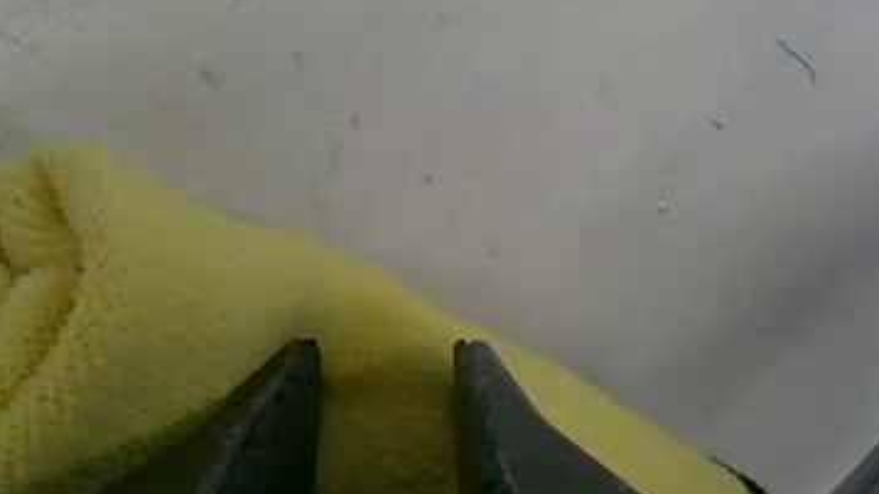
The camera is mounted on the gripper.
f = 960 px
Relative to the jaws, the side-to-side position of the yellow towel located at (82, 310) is 3.6 centimetres left.
